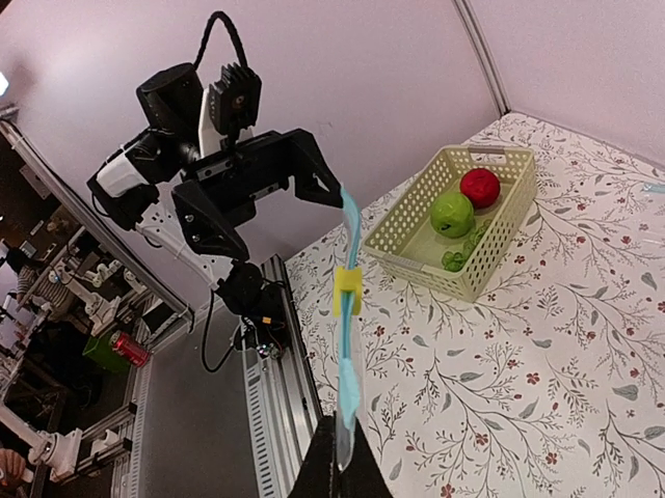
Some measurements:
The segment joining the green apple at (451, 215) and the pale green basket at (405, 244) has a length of 12.4 centimetres.
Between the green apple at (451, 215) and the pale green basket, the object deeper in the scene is the pale green basket.
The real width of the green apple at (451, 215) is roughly 7.3 centimetres.
